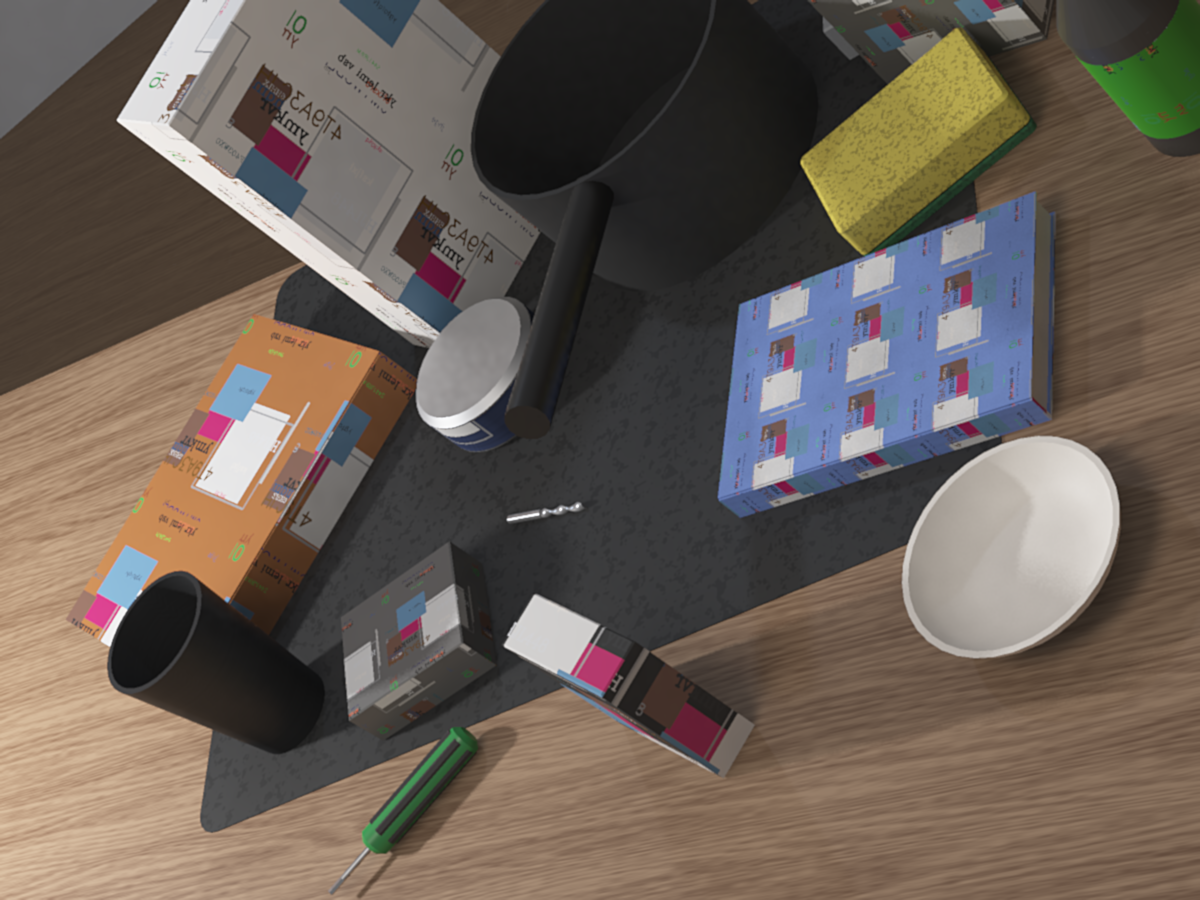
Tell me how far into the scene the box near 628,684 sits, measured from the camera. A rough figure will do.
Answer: Approximately 1.0 meters.
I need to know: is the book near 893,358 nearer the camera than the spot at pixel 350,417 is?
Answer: Yep.
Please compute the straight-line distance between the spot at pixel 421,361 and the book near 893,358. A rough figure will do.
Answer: Approximately 0.4 meters.
